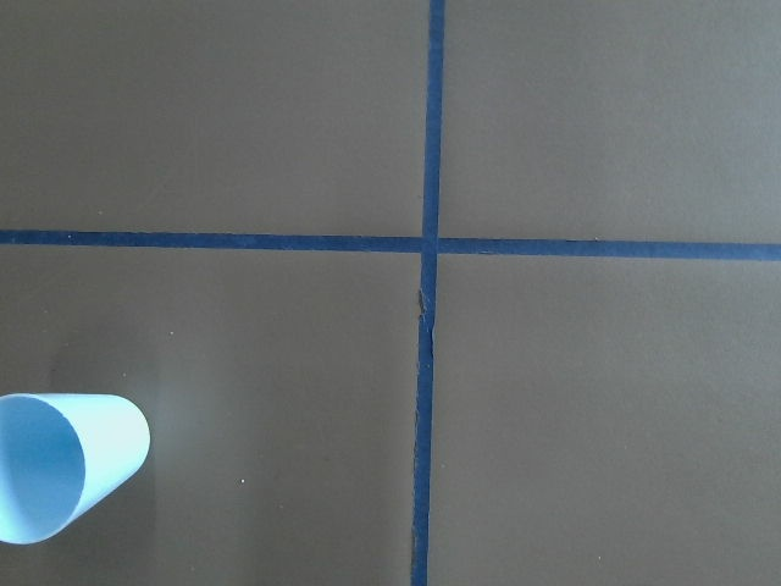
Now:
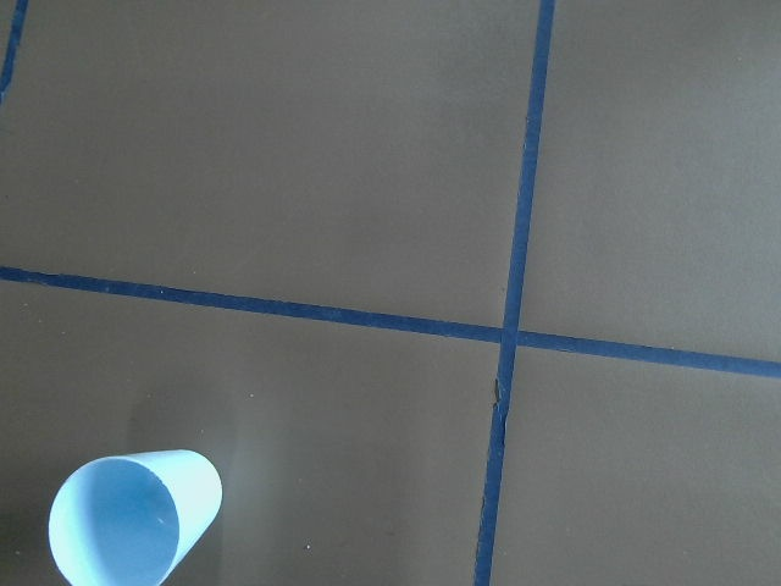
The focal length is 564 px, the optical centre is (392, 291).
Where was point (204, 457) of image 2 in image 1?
[128, 400]
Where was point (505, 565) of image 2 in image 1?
[444, 477]
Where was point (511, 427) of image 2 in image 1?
[439, 338]
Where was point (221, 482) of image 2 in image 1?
[148, 425]
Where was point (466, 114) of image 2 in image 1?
[366, 17]
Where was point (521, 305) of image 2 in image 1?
[439, 212]
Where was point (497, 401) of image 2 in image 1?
[422, 312]
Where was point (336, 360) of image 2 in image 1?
[254, 288]
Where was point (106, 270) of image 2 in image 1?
[10, 220]
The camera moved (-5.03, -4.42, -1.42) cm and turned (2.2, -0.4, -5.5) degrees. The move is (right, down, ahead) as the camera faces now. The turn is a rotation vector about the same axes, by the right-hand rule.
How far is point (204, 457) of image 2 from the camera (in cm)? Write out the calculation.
Same point in image 1: (128, 400)
Lens distortion: small
Corrected for the turn = (128, 400) rotated by (-2.2, 0.4, 5.5) degrees = (121, 396)
Disparity in x = 121 − 204 = -83 px
Pixels from centre = 121 − 392 = -271 px
Depth = (focal length × move right − pixels from centre × move ahead) ÷ disparity = (564 × (-5.03) − (-271) × (-1.42)) ÷ (-83) = (-2836.92 − 384.82) ÷ (-83) = -3221.74 ÷ (-83) = 38.8 cm
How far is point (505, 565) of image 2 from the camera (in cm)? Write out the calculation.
Same point in image 1: (444, 477)
Lens distortion: small
Corrected for the turn = (444, 477) rotated by (-2.2, 0.4, 5.5) degrees = (429, 506)
Disparity in x = 429 − 505 = -76 px
Pixels from centre = 429 − 392 = 37 px
Depth = (focal length × move right − pixels from centre × move ahead) ÷ disparity = (564 × (-5.03) − 37 × (-1.42)) ÷ (-76) = (-2836.92 − (-52.54)) ÷ (-76) = -2784.38 ÷ (-76) = 36.6 cm
